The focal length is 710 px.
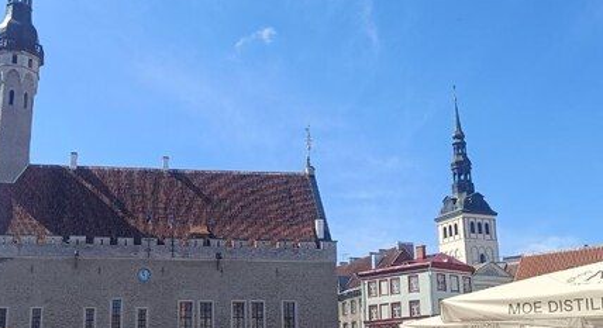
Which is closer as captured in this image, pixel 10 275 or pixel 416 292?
pixel 10 275

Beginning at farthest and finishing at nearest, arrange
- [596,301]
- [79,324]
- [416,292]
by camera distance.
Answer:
1. [416,292]
2. [79,324]
3. [596,301]

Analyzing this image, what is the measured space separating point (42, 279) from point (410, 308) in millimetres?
29577

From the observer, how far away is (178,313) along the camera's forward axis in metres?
41.2

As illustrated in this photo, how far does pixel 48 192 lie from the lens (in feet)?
142

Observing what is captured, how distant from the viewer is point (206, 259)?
1686 inches

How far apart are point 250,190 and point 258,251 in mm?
5439

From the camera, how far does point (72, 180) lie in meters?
44.7

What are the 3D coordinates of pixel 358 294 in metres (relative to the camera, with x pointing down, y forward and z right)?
(11.85, 64.23, 5.08)

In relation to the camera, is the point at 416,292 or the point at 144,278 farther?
the point at 416,292

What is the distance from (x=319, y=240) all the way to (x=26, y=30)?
24.1 metres

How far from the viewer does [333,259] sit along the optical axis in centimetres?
4512

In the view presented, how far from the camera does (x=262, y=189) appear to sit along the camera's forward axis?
48.2 m

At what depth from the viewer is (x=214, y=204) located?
45928mm

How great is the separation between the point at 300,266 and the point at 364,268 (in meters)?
32.2

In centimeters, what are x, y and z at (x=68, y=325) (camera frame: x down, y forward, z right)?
(921, 3908, -1325)

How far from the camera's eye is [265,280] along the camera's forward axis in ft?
142

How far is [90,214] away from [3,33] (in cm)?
1408

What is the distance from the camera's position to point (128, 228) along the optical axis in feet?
140

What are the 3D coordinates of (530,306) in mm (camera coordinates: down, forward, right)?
(1481, 7515, 2358)

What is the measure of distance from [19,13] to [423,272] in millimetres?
35775

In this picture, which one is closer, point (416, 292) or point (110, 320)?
point (110, 320)

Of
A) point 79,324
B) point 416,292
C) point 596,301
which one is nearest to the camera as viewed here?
point 596,301
